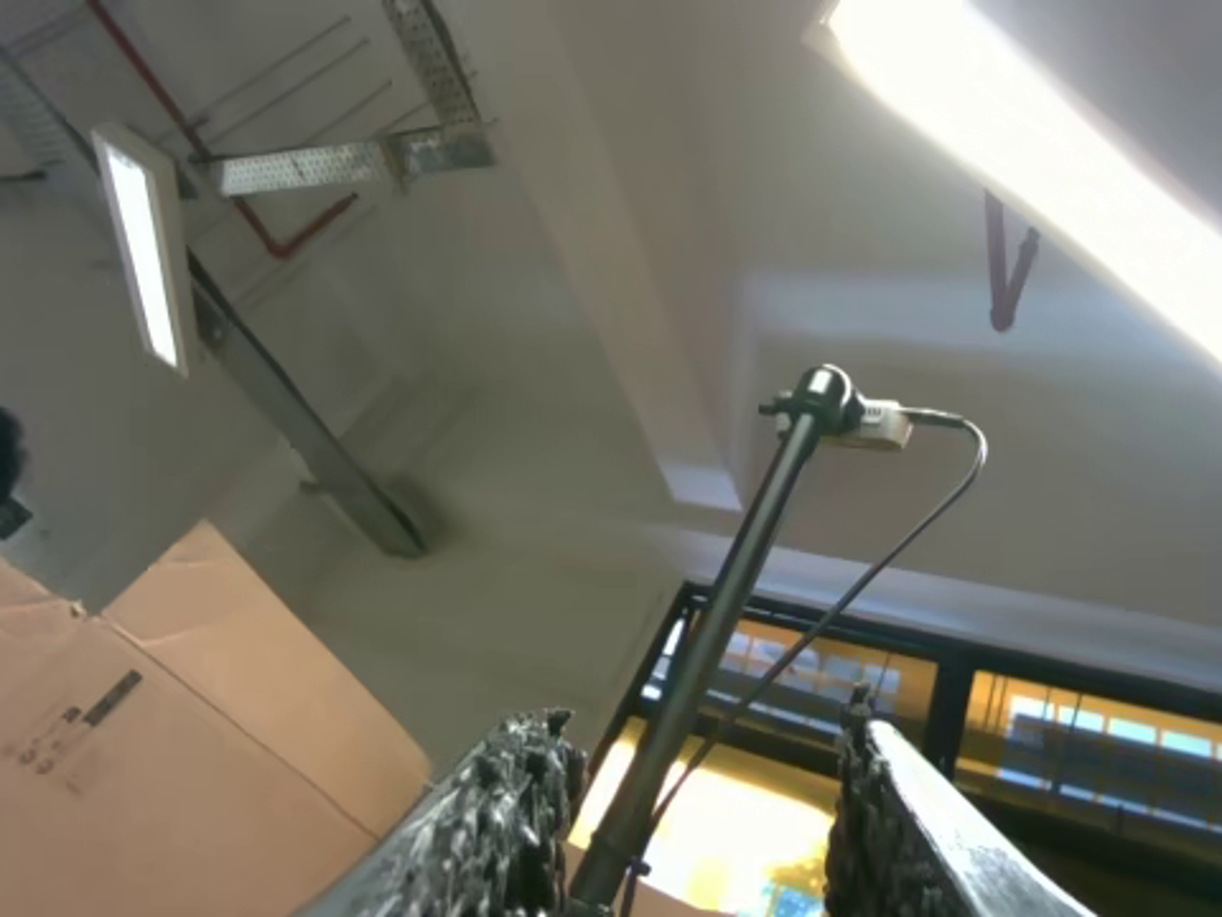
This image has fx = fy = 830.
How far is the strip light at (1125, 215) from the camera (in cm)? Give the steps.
True span ≈ 17.3 cm
Endpoints: (1088, 261), (1156, 178)
Span in pixels = √((1156 − 1088)² + (261 − 178)²) = 107 px
Distance from the camera = focal length × true span ÷ span in pixels = 830 × 17.3 ÷ 107 = 134.2 cm
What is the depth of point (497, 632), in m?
3.784
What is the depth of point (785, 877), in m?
2.984
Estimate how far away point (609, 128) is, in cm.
223.8
